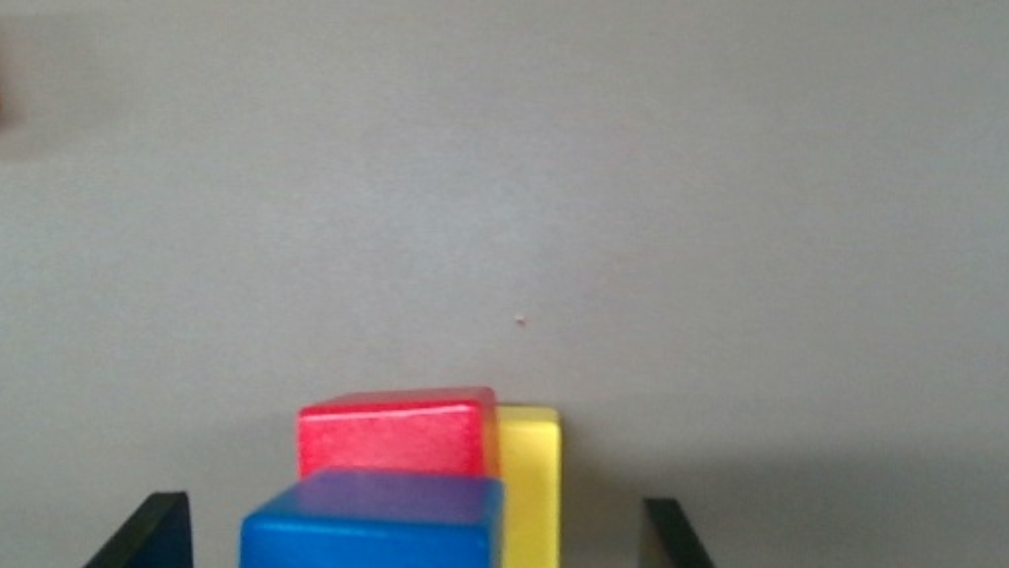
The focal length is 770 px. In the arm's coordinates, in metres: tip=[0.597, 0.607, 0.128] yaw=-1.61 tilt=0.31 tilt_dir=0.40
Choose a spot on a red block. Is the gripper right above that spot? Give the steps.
Red block: pixel (432, 428)
Where the gripper would land: (423, 517)
Error right in the image ≈ -0.004 m
Error up in the image ≈ 0.016 m
Image right, in the arm's axes = (cos(yaw), sin(yaw)) = (cos(-1.61), sin(-1.61)) = (-0.039, -0.999)
Image up, in the arm's axes = (-sin(yaw), cos(yaw)) = (0.999, -0.039)
Move = error right * image right + error up * image up = -0.004 * (-0.039, -0.999) + 0.016 * (0.999, -0.039) = (0.016, 0.003) m
New position = tip + move = (0.597, 0.607) + (0.016, 0.003) = (0.613, 0.610) m
Length of the move = sqrt(0.016^2 + 0.003^2) = 0.016 m
Lined up (within 0.02 m)? 0.016 < 0.02, so yes
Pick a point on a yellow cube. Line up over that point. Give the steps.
Yellow cube: pixel (529, 428)
Where the gripper would land: (423, 517)
Error right in the image ≈ 0.018 m
Error up in the image ≈ 0.011 m
Image right, in the arm's axes = (cos(yaw), sin(yaw)) = (cos(-1.61), sin(-1.61)) = (-0.039, -0.999)
Image up, in the arm's axes = (-sin(yaw), cos(yaw)) = (0.999, -0.039)
Move = error right * image right + error up * image up = 0.018 * (-0.039, -0.999) + 0.011 * (0.999, -0.039) = (0.010, -0.018) m
New position = tip + move = (0.597, 0.607) + (0.010, -0.018) = (0.607, 0.589) m
Length of the move = sqrt(0.010^2 + (-0.018)^2) = 0.021 m
Lined up to begin with (within 0.02 m)? 0.021 >= 0.02, so no
